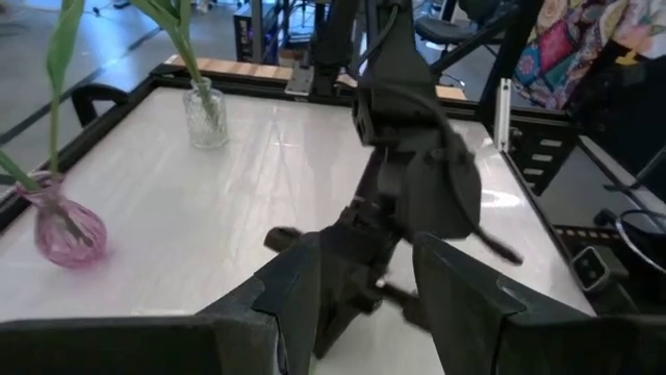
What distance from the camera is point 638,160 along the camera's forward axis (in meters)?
2.17

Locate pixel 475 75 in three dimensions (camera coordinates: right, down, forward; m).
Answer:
(1.318, -1.095, 3.188)

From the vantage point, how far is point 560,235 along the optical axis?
495 millimetres

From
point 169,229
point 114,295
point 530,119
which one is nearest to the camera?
point 114,295

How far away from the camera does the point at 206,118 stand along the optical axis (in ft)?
1.80

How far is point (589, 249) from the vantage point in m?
0.42

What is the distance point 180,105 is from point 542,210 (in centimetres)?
68.6

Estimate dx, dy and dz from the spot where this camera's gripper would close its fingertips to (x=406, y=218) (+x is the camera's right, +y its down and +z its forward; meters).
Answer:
(0.039, 0.000, 0.126)

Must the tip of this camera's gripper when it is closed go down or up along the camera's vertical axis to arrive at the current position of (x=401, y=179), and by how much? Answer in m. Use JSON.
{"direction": "up", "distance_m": 0.027}

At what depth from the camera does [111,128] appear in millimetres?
586

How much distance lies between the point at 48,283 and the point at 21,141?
6.885 feet

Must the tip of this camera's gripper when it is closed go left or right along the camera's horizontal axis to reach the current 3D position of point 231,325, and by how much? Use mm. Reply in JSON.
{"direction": "left", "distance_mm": 22}

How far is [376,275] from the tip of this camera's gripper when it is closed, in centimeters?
16.6

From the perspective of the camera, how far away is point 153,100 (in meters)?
0.68

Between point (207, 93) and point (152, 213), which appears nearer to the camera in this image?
point (152, 213)

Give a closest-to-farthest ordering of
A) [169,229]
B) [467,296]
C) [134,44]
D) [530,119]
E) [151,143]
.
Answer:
1. [467,296]
2. [169,229]
3. [151,143]
4. [530,119]
5. [134,44]

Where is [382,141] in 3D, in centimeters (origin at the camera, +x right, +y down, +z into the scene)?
(3.8, -4.1, 28.0)

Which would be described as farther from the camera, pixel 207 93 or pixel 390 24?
pixel 207 93

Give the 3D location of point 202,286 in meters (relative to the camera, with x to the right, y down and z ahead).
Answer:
(-0.151, 0.108, 0.377)

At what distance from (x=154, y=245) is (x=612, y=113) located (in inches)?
36.35

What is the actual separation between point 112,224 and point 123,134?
8.65 inches

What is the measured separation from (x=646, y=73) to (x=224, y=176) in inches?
32.48

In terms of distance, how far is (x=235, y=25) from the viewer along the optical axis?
240.4 cm

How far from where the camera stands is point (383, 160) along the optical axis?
0.30 m

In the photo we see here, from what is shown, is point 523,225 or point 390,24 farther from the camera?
point 523,225

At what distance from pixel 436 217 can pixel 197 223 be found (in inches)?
13.07

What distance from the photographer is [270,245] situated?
34.0 cm
